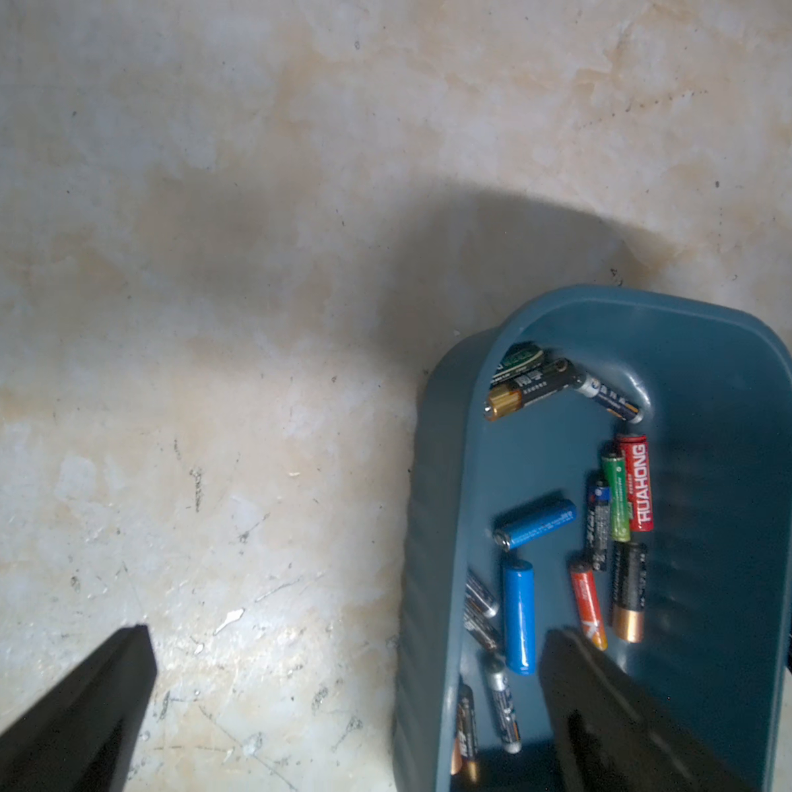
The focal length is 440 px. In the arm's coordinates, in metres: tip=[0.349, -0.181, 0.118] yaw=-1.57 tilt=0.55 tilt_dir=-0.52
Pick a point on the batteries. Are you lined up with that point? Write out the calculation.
Batteries: at (519, 613)
Where the gripper would land: (294, 520)
Gap right in the image ≈ 0.107 m
Gap up in the image ≈ -0.047 m
Image right, in the arm's axes = (cos(yaw), sin(yaw)) = (cos(-1.57), sin(-1.57)) = (0.001, -1.000)
Image up, in the arm's axes = (-sin(yaw), cos(yaw)) = (1.000, 0.001)
Move = gap right * image right + gap up * image up = 0.107 * (0.001, -1.000) + (-0.047) * (1.000, 0.001) = (-0.047, -0.107) m
Target = tip + move = (0.349, -0.181) + (-0.047, -0.107) = (0.302, -0.288) m
Length of the move = sqrt((-0.047)^2 + (-0.107)^2) = 0.117 m
Lined up (within 0.02 m)? 0.117 >= 0.02, so no
